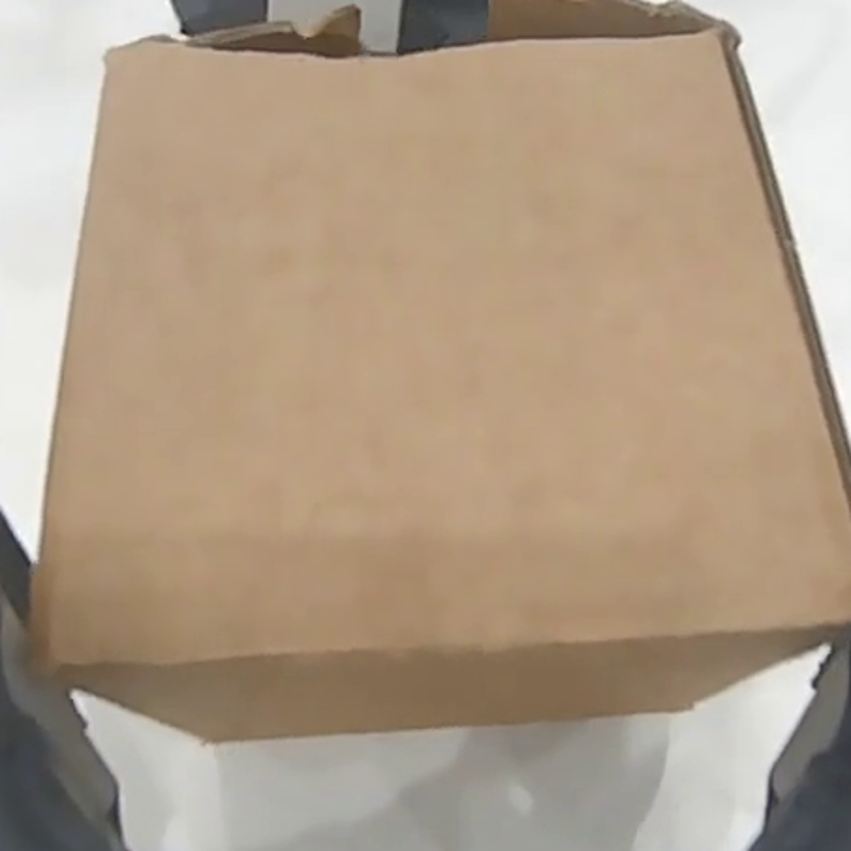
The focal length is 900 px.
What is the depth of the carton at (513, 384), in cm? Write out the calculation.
Real span ≈ 8.2 cm
Opposite edges: (59, 395), (829, 377)
Span in the image = √((829 - 59)² + (395 - 377)²) = 770 px
Distance = focal length · real span / span in the image = 900 · 8.2 / 770 = 9.6 cm
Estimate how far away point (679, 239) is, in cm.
10.2
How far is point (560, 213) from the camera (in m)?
0.104
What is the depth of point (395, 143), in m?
0.111
